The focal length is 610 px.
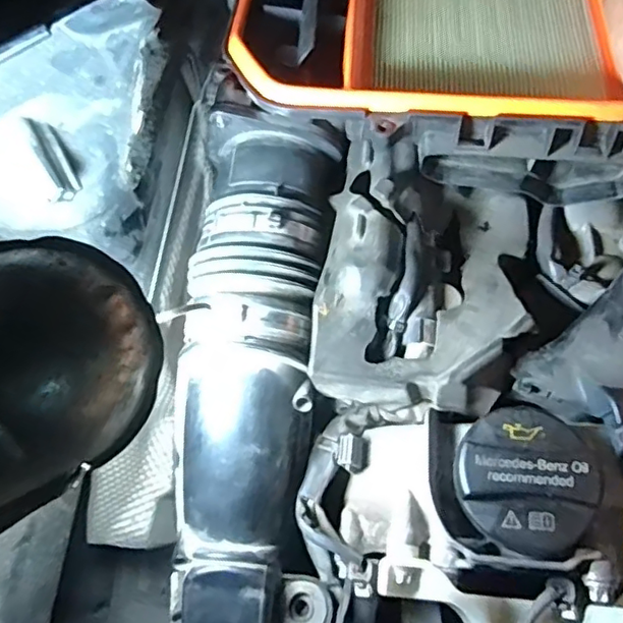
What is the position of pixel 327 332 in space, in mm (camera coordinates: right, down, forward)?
(8, 10, 322)

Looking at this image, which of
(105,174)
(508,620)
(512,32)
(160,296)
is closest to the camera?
(508,620)

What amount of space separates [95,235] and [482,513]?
25.0cm

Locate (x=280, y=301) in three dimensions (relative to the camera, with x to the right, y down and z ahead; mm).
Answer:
(-16, -6, 318)

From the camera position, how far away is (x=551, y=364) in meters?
0.31

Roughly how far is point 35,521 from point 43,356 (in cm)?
17.6

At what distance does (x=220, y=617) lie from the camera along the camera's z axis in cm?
30.8

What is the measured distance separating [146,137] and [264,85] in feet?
0.24

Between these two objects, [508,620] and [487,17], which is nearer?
[508,620]

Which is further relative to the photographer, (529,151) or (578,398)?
(529,151)

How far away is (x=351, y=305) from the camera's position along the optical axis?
32.6cm

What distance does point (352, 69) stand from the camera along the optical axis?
1.087ft

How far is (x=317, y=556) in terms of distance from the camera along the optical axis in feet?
1.08

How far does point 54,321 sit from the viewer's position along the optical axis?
19.1cm

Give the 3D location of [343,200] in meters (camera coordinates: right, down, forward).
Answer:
(0.019, -0.066, 0.348)

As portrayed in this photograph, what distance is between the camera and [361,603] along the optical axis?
38.3 cm

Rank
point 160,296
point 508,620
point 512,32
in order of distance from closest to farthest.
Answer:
point 508,620, point 512,32, point 160,296

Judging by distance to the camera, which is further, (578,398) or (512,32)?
(512,32)

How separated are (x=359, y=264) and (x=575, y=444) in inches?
5.25

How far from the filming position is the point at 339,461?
32.8 centimetres

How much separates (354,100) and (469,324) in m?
0.14

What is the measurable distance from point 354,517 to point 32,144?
25.3 cm
